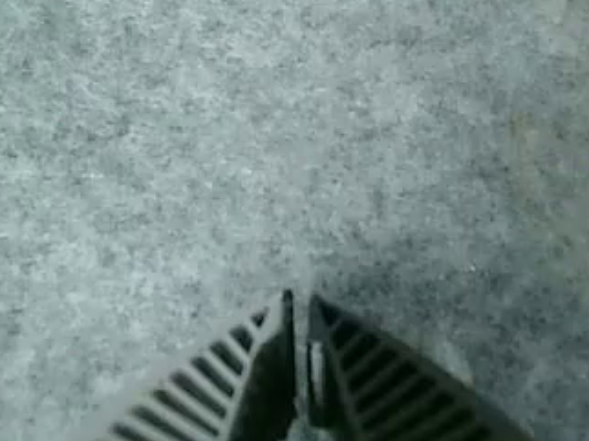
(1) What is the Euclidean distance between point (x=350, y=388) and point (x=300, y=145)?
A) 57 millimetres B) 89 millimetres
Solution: A
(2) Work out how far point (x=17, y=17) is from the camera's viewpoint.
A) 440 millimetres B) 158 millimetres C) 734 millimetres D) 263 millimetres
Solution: B
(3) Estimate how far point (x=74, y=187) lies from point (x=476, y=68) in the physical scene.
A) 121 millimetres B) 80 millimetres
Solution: B
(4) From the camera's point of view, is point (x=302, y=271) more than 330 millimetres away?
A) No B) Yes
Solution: A
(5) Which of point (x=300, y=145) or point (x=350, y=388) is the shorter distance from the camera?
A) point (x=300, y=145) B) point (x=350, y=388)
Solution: B
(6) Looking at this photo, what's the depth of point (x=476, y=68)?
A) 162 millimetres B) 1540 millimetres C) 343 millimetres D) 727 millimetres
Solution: A
